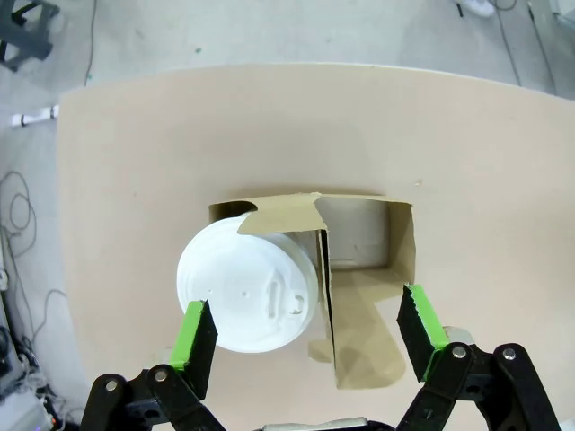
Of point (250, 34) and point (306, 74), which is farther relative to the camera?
point (250, 34)

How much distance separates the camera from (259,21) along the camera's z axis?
3.750ft

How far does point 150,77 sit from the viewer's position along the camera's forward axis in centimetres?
35.0

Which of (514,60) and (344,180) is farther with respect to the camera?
(514,60)

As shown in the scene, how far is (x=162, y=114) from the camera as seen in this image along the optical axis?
13.97 inches

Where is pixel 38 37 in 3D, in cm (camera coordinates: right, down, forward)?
(-132.7, -97.6, 116.0)

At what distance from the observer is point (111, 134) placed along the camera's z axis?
0.359 metres

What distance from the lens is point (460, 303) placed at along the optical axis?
36.8 cm

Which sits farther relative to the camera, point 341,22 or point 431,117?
point 341,22

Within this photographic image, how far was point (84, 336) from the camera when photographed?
15.24 inches

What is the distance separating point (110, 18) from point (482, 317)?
5.647 feet

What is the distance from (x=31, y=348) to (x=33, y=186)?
946mm

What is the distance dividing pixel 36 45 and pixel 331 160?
1.819 metres

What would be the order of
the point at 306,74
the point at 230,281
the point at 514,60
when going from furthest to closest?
the point at 514,60
the point at 306,74
the point at 230,281

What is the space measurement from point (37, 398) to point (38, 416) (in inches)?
4.81

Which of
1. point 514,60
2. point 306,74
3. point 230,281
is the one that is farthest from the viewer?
point 514,60

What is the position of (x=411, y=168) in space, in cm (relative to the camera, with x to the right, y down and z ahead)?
(14.2, -6.0, 35.4)

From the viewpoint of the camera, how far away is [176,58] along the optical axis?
117.1 cm

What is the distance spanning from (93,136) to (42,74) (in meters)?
1.439

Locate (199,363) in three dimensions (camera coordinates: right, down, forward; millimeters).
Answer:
(-32, 52, 108)

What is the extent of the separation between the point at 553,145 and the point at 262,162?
1.335 ft

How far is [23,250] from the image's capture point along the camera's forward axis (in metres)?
1.301

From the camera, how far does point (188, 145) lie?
358 millimetres
